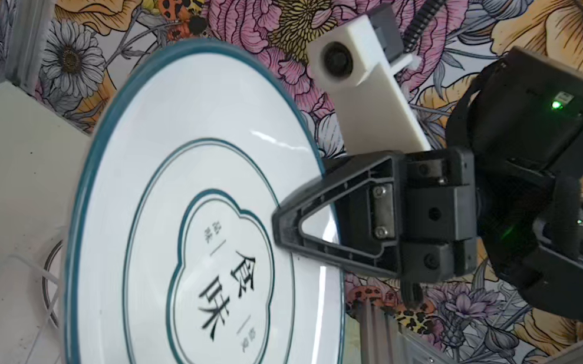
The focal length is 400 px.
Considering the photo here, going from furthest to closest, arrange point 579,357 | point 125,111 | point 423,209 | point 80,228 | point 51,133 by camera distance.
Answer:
point 579,357
point 51,133
point 423,209
point 125,111
point 80,228

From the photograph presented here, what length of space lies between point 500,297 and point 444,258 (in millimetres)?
596

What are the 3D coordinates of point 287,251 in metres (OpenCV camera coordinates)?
(-0.004, 0.034, 0.208)

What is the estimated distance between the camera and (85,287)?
0.085 meters

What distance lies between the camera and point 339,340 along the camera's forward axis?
0.751ft

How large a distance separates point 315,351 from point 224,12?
49.0 cm

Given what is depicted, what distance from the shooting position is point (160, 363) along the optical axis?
0.373 ft

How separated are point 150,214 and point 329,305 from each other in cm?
14.0

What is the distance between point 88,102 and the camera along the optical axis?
0.649 m

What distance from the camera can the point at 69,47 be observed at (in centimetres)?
60.9

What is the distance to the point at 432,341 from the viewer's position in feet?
2.654

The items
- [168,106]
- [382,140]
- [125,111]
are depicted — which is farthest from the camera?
[382,140]

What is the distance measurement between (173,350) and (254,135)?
97 millimetres

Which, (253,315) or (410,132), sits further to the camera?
(410,132)

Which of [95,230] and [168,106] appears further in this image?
[168,106]

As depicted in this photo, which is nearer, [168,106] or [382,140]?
[168,106]

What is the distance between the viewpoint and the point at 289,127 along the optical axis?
8.18 inches

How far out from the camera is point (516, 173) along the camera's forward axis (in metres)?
0.294

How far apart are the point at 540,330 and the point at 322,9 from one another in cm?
61.0

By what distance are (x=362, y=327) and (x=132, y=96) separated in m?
0.676

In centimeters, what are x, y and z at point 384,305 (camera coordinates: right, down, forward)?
(15.8, 21.3, 77.4)

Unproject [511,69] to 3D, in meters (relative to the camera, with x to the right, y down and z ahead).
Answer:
(0.124, -0.061, 0.284)

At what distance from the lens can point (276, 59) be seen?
60.0 centimetres
